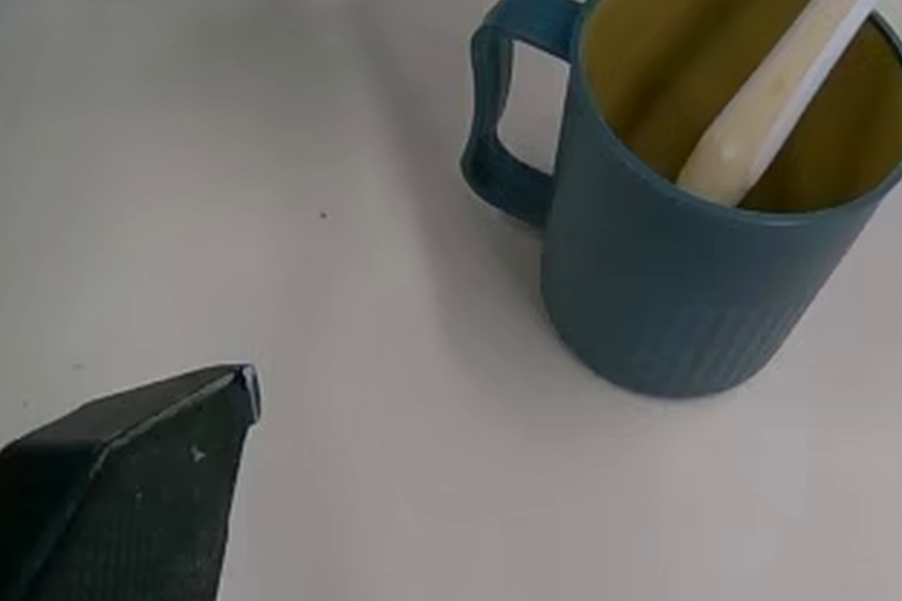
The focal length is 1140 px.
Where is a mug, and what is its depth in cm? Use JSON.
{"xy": [675, 293], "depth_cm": 26.7}
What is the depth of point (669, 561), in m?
0.299
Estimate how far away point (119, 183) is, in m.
0.333
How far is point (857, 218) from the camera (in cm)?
25.0
